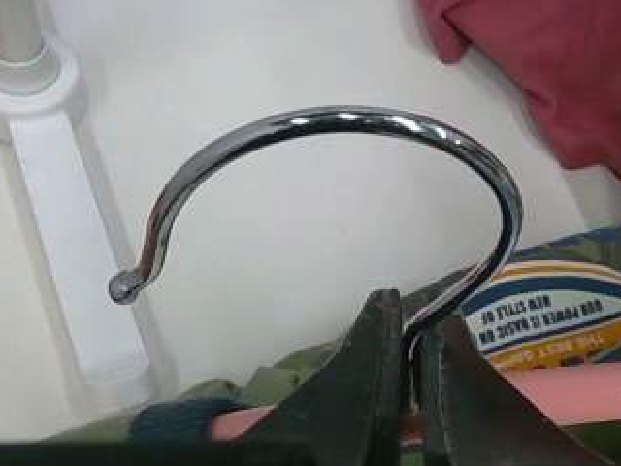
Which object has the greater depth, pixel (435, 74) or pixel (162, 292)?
pixel (435, 74)
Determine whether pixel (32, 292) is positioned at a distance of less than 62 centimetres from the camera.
yes
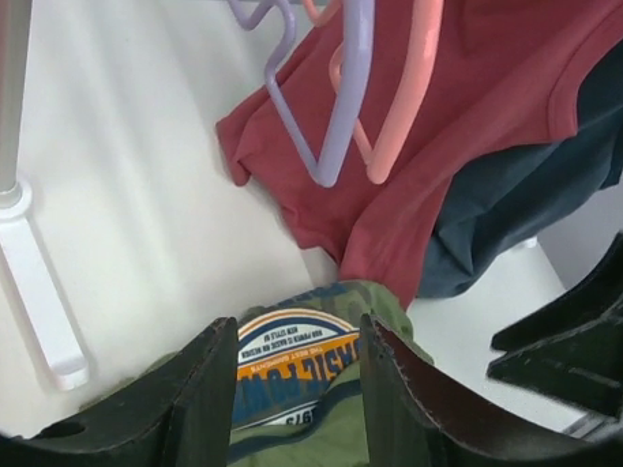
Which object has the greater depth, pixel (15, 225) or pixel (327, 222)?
pixel (327, 222)
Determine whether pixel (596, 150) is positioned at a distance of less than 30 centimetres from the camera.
no
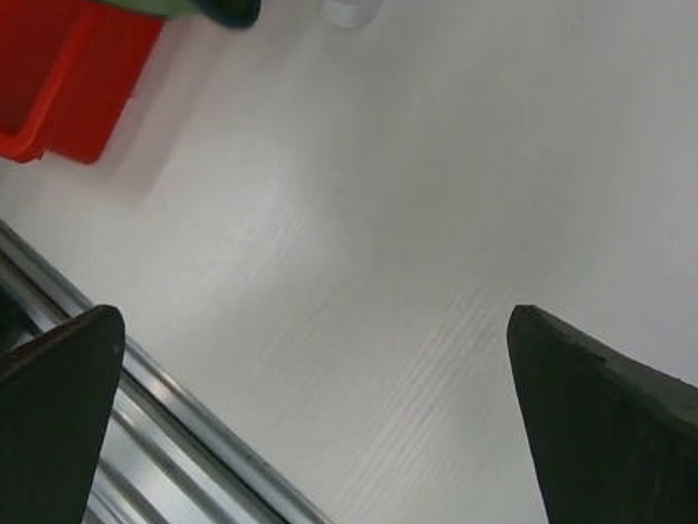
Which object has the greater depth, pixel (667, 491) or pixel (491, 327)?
pixel (491, 327)
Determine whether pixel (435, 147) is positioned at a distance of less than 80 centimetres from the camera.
yes
